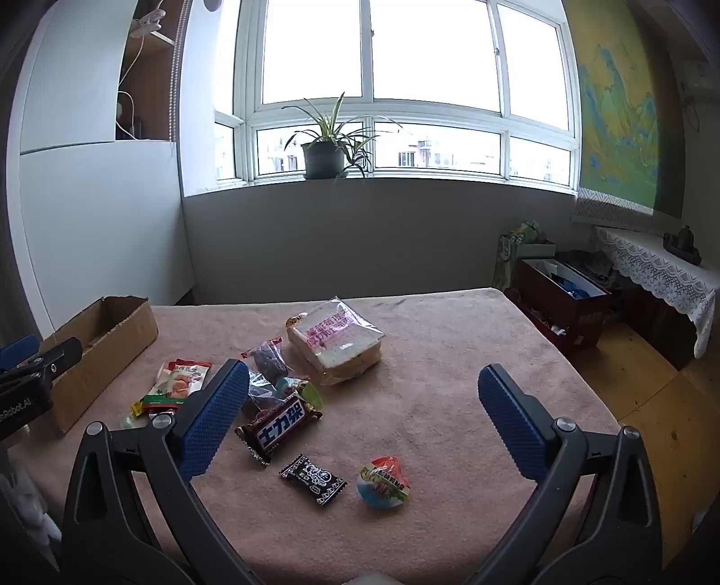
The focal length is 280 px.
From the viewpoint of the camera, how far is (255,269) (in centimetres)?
89.5

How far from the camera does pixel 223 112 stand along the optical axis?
3.312 ft

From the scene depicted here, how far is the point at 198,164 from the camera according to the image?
0.855 metres

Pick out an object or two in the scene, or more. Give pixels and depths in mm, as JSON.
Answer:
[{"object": "purple snack packet", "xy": [267, 358], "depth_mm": 291}, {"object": "black candy", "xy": [313, 480], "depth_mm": 173}, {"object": "dark red crate", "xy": [558, 297], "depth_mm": 617}, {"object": "round jelly cup", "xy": [383, 482], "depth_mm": 165}, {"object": "potted plant", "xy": [323, 153], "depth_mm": 776}, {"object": "bagged bread loaf", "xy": [335, 344], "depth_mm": 309}]

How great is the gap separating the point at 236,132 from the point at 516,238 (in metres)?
1.507

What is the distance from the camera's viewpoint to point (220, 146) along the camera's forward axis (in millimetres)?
1171

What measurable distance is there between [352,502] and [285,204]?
2.678 feet

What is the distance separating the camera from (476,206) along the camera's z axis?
86.2 cm

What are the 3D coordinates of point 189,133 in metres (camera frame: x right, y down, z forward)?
(-0.619, -0.544, 0.753)

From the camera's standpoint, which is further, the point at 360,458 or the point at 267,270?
the point at 267,270

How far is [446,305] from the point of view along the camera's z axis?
446mm

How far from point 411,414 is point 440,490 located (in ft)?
0.286

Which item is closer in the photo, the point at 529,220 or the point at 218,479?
the point at 218,479

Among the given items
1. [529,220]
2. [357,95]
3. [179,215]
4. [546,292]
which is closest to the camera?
[546,292]

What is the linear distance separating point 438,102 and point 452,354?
5.296 feet

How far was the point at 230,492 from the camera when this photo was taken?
160 millimetres

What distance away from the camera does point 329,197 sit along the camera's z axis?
82.7 cm

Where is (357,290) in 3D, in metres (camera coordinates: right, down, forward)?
(-0.013, 0.021, 0.949)
